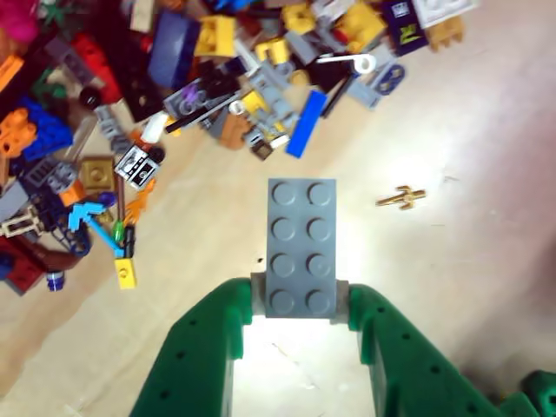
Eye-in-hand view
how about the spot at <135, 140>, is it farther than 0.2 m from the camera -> no
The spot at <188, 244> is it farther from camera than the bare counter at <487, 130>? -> yes
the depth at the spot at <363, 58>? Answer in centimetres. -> 13.4 cm
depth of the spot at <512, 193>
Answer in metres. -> 0.139 m
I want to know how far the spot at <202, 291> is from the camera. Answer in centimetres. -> 18.4 cm
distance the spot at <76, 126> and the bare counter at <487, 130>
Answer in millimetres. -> 203 mm
